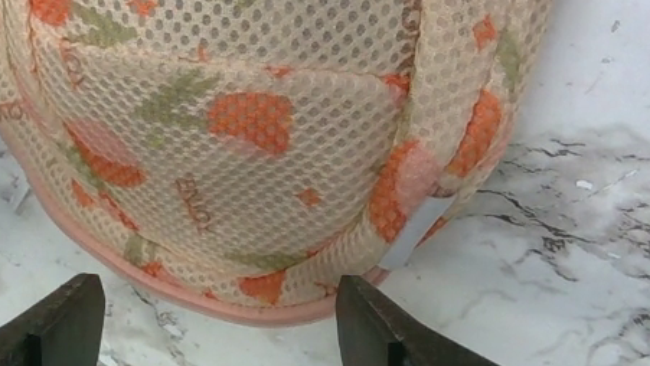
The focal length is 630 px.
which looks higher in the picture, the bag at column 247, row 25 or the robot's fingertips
The bag at column 247, row 25
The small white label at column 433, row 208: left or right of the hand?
Right
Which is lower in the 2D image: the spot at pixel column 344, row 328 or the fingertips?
The spot at pixel column 344, row 328
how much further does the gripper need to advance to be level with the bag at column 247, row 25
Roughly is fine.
Around 0.04 meters
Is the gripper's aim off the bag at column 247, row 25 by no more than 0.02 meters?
No
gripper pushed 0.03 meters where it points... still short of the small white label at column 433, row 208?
No
